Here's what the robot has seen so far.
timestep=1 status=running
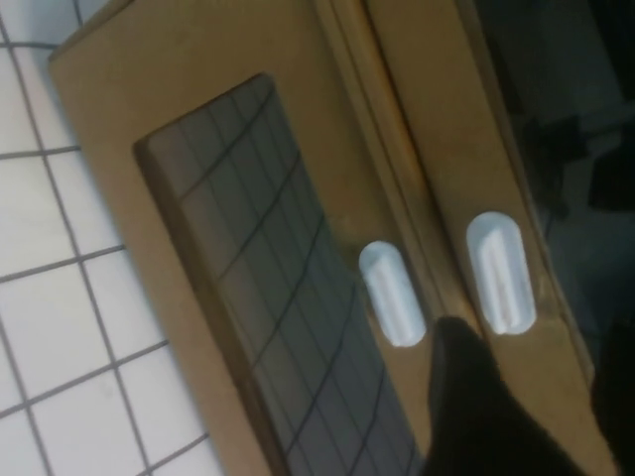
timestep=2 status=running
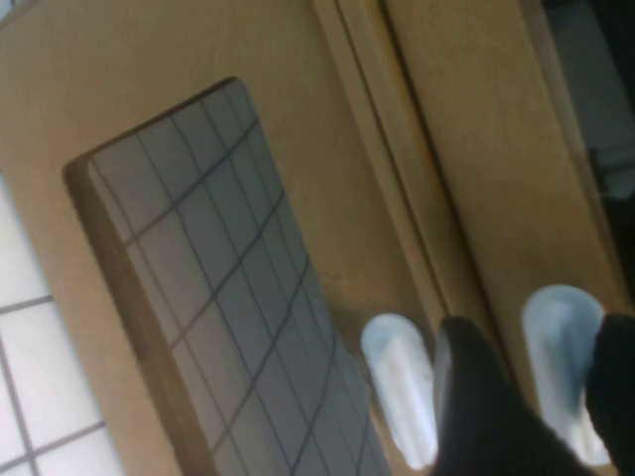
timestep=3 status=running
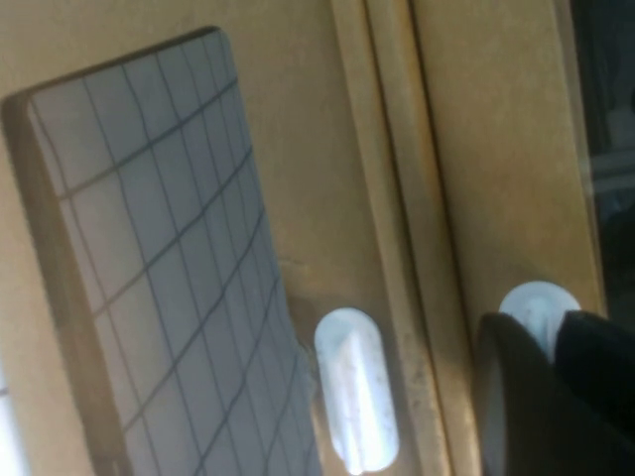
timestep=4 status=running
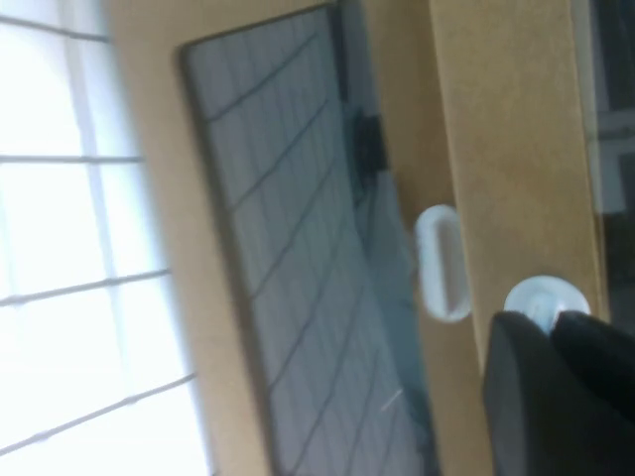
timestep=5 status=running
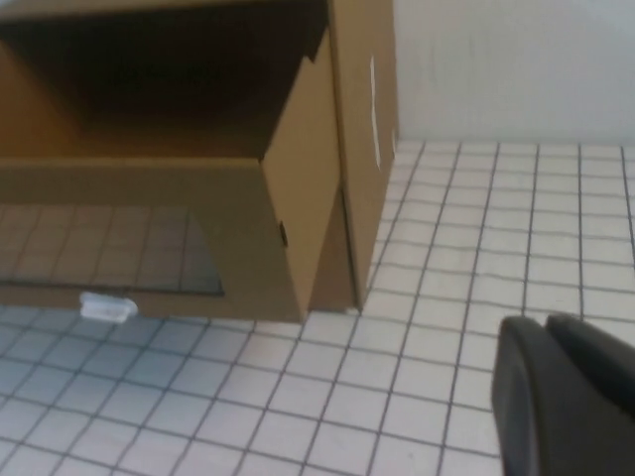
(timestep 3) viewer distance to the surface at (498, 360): 98 millimetres.
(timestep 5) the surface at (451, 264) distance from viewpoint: 602 millimetres.
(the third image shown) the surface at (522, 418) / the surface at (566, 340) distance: 27 millimetres.
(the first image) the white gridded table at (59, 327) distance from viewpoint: 258 millimetres.
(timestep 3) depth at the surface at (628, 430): 84 millimetres.
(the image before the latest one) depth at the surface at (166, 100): 240 millimetres.
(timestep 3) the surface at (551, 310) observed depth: 113 millimetres.
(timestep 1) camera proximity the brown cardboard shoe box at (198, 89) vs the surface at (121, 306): The brown cardboard shoe box at (198, 89).
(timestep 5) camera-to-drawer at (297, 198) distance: 353 millimetres.
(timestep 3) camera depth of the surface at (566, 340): 103 millimetres.
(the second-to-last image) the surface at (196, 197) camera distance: 246 millimetres.
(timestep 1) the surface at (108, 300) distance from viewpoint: 278 millimetres.
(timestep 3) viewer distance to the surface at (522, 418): 82 millimetres.
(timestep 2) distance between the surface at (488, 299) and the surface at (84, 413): 161 millimetres.
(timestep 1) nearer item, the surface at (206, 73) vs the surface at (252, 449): The surface at (206, 73).
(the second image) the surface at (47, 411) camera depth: 216 millimetres.
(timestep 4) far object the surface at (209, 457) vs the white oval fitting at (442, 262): The surface at (209, 457).
